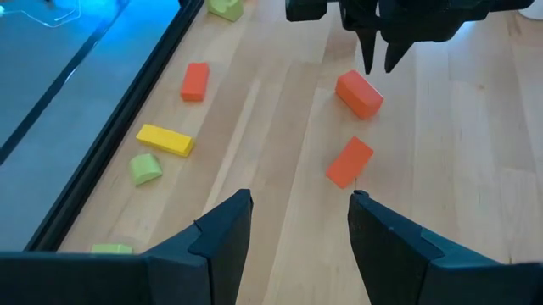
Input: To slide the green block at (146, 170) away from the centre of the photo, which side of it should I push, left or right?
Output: right
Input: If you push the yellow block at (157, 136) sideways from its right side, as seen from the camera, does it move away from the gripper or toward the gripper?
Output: away from the gripper
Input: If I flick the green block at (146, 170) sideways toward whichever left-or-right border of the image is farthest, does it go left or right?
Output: right
